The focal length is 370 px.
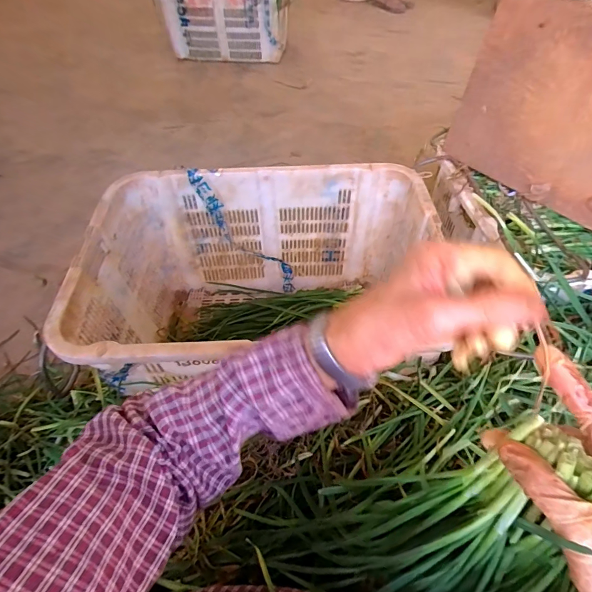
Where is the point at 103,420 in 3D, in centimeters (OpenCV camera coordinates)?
(-15.7, 10.2, 30.5)

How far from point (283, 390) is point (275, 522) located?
13.21 inches

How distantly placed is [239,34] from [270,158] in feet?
2.844

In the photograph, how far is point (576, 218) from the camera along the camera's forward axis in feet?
2.254

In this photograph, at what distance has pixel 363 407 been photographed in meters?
0.570

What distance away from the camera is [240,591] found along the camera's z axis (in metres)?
0.434

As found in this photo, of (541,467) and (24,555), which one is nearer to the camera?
(24,555)

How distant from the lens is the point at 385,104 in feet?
5.282

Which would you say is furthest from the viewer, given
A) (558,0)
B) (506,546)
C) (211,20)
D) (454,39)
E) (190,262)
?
(454,39)

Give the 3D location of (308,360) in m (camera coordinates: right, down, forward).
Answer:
(0.008, 0.044, 0.252)

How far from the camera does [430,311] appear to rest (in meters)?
0.215

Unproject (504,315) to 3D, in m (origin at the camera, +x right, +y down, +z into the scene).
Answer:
(0.119, 0.011, 0.213)

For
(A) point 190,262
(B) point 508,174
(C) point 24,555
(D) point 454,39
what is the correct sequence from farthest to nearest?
(D) point 454,39
(A) point 190,262
(B) point 508,174
(C) point 24,555

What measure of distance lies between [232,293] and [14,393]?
1.846ft

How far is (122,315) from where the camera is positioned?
782mm

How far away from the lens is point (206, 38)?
186.8 cm

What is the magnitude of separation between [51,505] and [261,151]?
4.675ft

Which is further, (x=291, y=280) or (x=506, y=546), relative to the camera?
(x=291, y=280)

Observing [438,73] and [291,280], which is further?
[438,73]

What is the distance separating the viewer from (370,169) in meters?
0.817

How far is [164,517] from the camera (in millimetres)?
268

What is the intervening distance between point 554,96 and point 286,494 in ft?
2.547

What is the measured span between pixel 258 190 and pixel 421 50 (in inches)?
68.76
